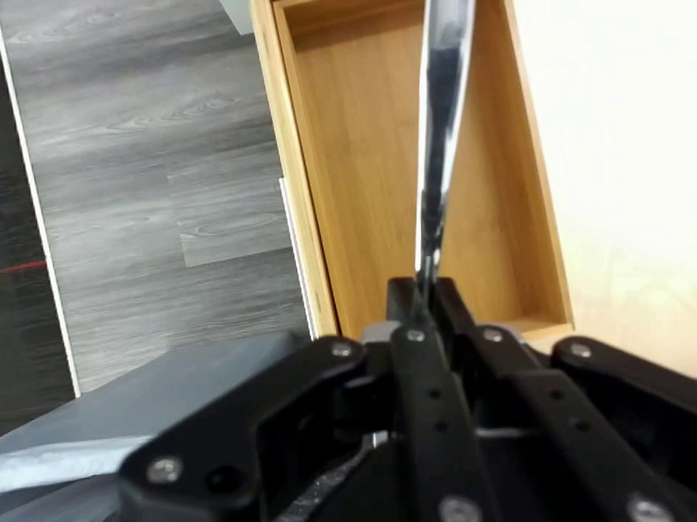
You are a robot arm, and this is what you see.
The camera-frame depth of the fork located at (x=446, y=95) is 14.4 cm.
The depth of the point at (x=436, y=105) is 14.6 cm.
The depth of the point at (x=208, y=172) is 112.8 cm.
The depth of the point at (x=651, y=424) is 11.0 cm.
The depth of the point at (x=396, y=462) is 8.8 cm.
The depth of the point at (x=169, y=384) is 75.7 cm.
